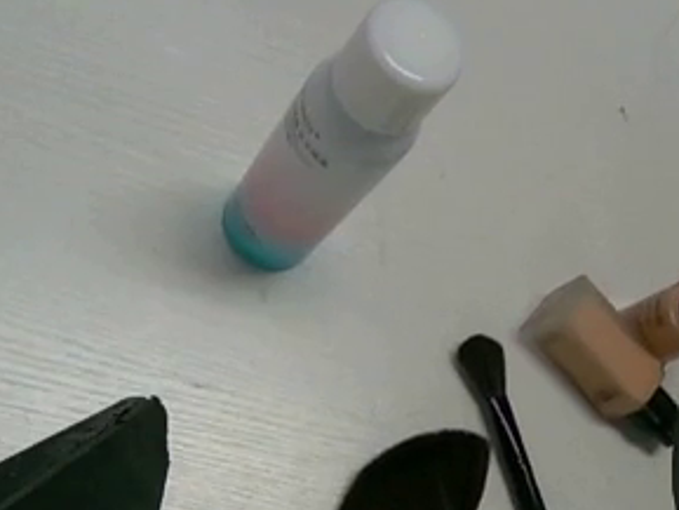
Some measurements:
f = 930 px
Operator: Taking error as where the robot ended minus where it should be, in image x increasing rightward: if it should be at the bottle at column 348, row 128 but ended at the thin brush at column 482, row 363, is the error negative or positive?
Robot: Positive.
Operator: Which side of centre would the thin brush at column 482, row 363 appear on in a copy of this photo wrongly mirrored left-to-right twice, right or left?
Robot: Right.
